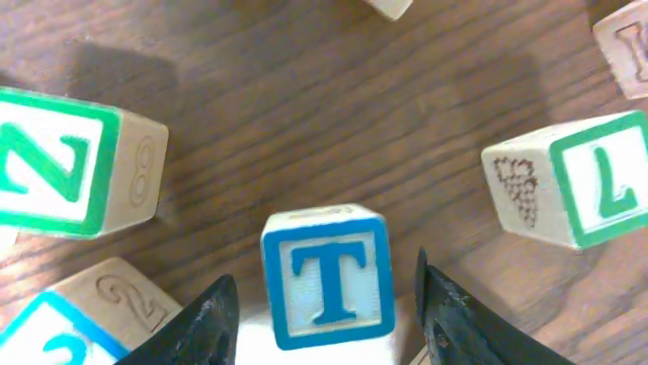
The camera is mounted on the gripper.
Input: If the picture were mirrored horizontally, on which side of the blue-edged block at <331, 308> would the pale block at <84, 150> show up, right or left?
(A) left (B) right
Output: B
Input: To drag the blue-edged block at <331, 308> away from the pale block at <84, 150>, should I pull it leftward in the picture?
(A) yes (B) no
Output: B
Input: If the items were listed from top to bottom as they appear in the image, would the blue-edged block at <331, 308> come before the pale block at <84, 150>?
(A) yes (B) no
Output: B
